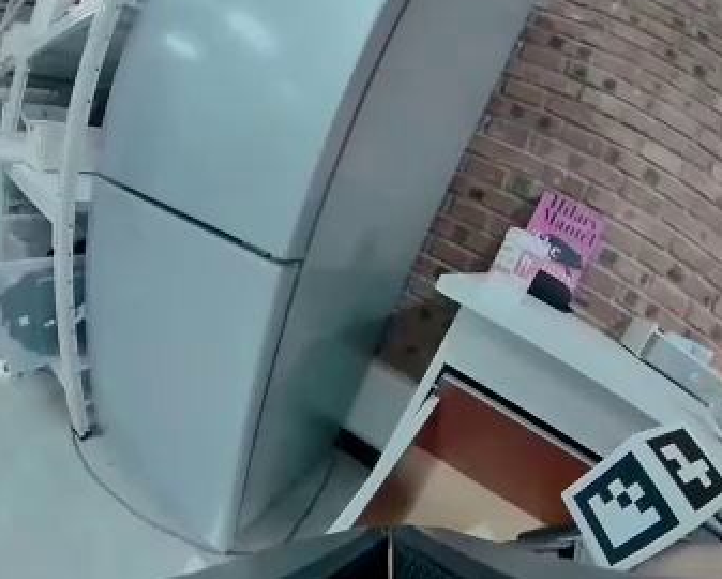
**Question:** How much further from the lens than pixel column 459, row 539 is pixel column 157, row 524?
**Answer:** 49.3 centimetres

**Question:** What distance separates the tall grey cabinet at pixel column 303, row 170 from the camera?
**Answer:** 33.4 centimetres

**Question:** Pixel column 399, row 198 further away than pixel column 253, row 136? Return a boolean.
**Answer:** true

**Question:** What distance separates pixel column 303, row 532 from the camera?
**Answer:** 67.1 centimetres

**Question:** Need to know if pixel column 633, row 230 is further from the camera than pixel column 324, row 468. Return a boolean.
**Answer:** false

